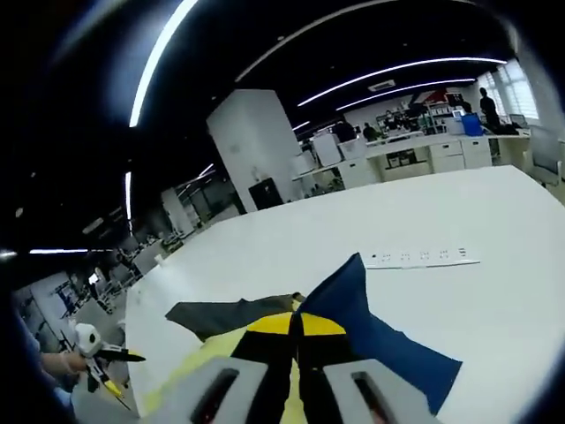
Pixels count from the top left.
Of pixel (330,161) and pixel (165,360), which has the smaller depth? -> pixel (165,360)
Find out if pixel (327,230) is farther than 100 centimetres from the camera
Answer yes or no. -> no
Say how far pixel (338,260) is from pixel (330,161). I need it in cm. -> 208.6 centimetres
